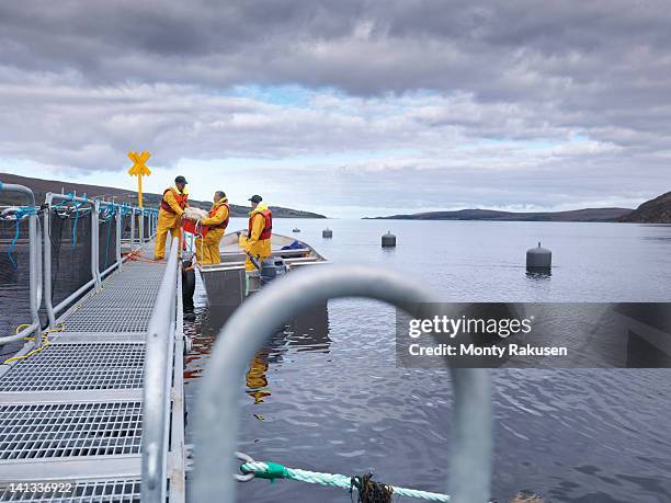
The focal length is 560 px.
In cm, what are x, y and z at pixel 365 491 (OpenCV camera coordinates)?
(33, 267, 625)

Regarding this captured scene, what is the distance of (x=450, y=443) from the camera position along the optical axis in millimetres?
1218

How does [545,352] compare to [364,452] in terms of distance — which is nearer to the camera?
[364,452]

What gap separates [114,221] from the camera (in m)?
14.2

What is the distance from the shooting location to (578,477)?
7773 millimetres

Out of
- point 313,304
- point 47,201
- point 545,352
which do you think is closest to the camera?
point 313,304

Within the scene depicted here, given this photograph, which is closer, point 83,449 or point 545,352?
point 83,449

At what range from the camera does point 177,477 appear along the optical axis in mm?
3812

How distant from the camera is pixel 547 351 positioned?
1511cm

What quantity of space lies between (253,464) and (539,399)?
631cm

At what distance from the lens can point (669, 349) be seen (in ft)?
55.3

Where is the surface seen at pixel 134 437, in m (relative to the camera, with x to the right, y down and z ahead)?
(-1.57, 1.46, 4.40)

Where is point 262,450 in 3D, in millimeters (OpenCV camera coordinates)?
(-1036, 2836, 7996)

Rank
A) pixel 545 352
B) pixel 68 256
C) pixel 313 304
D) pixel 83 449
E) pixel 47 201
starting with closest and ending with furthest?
pixel 313 304, pixel 83 449, pixel 47 201, pixel 68 256, pixel 545 352

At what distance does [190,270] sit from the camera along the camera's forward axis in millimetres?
14656

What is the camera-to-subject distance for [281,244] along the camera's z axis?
941 inches

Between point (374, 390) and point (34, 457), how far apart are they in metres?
7.55

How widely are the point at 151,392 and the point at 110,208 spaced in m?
11.6

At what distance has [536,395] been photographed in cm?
1105

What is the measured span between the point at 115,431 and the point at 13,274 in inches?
1138

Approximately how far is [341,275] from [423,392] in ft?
33.8

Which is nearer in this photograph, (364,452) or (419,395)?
(364,452)

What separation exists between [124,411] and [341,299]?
14.4 ft
